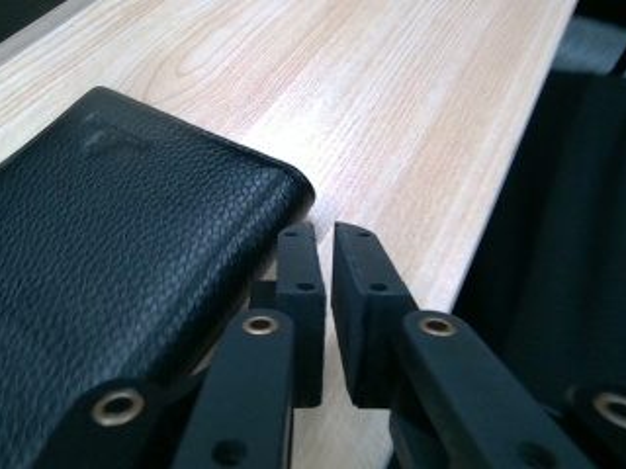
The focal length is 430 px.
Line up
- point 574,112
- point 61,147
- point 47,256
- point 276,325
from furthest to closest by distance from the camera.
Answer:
point 574,112, point 61,147, point 47,256, point 276,325

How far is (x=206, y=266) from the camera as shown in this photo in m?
0.115

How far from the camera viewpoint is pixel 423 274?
133mm

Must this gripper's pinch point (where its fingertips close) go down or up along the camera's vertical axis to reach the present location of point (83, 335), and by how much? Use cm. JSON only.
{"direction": "down", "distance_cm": 1.8}

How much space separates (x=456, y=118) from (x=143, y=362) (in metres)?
0.140

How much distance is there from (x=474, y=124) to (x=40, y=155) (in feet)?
0.513

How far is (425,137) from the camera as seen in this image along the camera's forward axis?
0.532 feet

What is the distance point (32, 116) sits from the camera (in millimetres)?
168

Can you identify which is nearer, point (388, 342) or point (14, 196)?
point (388, 342)

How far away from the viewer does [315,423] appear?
0.111m

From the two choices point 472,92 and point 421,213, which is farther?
point 472,92

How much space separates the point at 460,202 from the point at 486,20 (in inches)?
4.22

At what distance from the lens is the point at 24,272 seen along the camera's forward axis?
0.113 m

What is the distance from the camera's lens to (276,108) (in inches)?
6.71

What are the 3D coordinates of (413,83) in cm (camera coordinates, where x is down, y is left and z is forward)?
(-6.2, -4.1, 17.8)

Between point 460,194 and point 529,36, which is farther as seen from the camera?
point 529,36

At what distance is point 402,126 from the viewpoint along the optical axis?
0.165 m

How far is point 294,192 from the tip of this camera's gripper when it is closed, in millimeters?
20

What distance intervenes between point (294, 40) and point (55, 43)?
11.4cm

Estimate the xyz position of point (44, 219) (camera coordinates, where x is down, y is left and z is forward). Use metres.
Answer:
(-0.004, 0.082, 0.123)

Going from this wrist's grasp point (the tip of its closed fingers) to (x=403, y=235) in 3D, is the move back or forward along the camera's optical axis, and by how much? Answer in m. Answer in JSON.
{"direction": "forward", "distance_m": 0.026}

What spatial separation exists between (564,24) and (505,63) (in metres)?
0.043

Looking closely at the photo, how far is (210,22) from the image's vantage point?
0.660 feet

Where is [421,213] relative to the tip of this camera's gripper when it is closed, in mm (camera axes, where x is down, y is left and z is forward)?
(-14, -35, 30)

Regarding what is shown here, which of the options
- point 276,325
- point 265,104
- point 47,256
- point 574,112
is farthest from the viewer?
point 574,112

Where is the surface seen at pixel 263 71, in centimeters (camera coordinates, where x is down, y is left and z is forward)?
(-7.1, 2.2, 18.2)

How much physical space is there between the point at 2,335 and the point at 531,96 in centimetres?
19.9
